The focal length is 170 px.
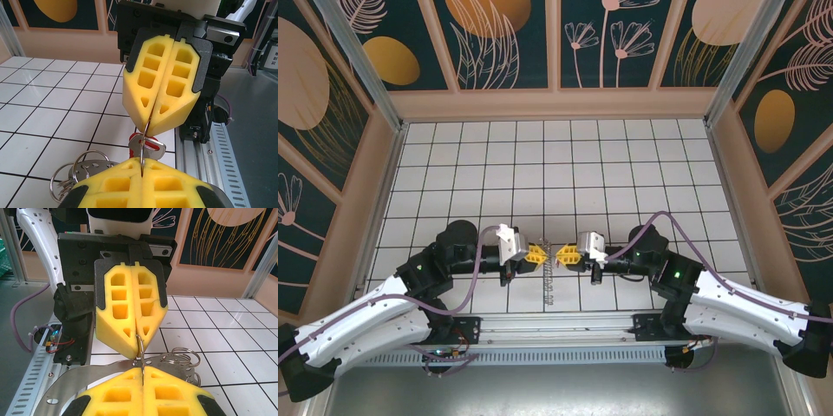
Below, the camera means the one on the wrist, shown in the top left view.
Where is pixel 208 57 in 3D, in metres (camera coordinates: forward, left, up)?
(0.114, -0.047, 0.032)

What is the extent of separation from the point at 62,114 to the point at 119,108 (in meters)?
0.16

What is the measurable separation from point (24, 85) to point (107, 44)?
0.35 meters

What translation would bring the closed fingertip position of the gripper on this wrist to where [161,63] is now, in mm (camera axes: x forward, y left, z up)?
(18, -13, 61)

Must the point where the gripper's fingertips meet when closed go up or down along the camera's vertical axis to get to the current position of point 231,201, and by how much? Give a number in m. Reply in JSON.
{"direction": "down", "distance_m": 0.142}

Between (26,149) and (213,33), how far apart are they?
1.434ft

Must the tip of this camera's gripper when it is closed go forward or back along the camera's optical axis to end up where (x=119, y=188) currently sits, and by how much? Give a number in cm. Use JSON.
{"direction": "back", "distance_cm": 2.0}

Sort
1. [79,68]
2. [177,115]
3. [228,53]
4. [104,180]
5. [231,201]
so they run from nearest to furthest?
[104,180] → [177,115] → [228,53] → [231,201] → [79,68]

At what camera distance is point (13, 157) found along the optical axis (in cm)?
37.4

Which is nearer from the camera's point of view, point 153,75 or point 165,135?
point 153,75

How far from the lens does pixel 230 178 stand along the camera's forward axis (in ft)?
1.13

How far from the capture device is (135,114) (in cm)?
10.9

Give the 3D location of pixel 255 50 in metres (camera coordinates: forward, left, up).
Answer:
(0.622, -0.428, 0.201)

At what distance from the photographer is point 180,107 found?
0.10 meters

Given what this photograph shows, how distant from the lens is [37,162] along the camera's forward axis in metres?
0.37

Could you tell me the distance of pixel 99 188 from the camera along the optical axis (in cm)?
6.4

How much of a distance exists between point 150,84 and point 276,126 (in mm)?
497

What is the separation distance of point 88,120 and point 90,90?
0.459ft

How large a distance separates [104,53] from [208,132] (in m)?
0.55

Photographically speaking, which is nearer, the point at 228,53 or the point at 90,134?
the point at 228,53

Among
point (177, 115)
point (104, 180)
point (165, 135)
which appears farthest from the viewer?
point (165, 135)

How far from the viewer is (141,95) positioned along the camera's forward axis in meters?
0.10

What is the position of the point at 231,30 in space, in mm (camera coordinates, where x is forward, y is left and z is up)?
(132, -72, 58)

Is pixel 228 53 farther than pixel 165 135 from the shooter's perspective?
No

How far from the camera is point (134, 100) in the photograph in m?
0.10

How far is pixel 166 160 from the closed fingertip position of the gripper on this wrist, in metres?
0.30

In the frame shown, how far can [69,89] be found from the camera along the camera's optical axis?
56.7cm
